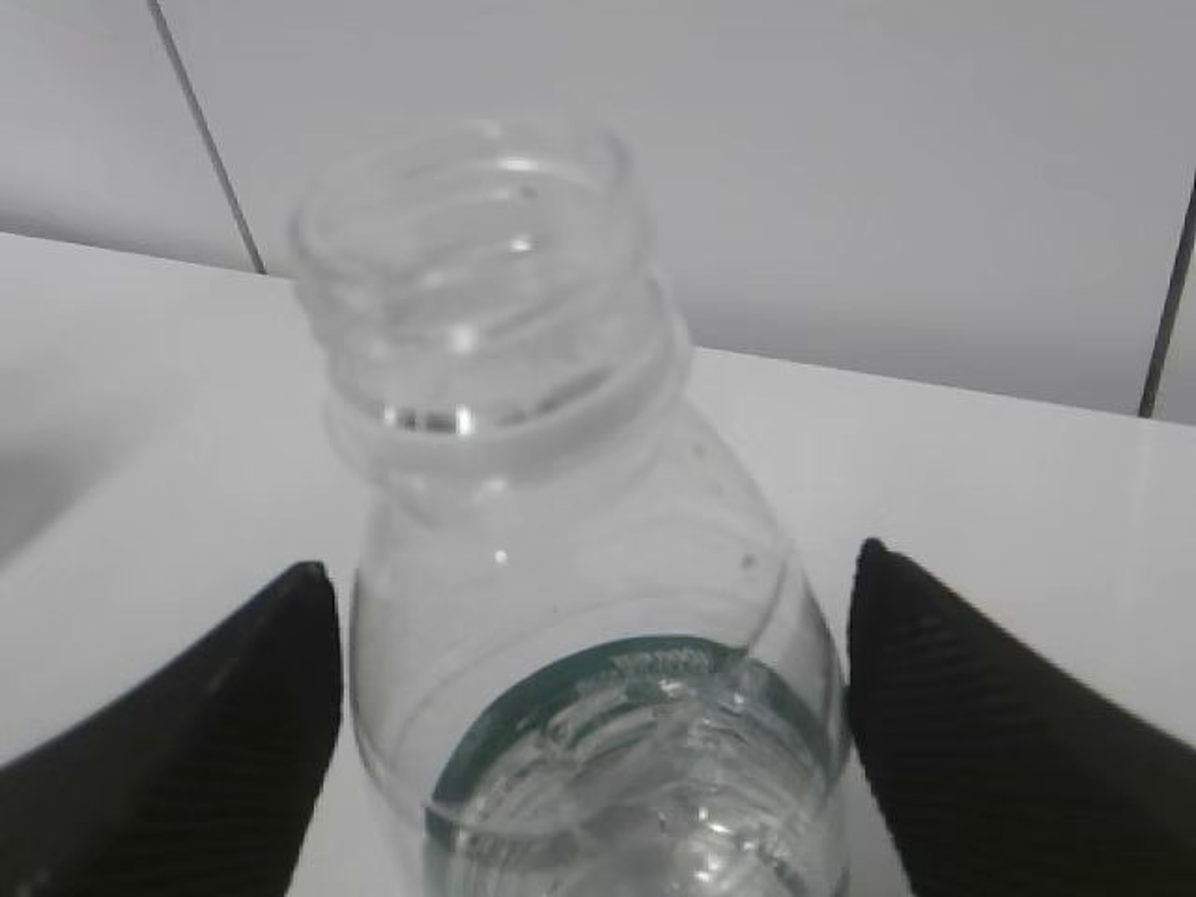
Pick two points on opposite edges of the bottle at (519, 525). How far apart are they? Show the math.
Actual span ≈ 12.9 cm
Edges: (365, 546), (760, 494)
Span in pixels = sqrt((760 - 365)^2 + (546 - 494)^2) = 398 px
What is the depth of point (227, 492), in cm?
33.4
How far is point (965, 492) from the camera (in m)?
0.275
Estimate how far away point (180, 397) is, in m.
0.389
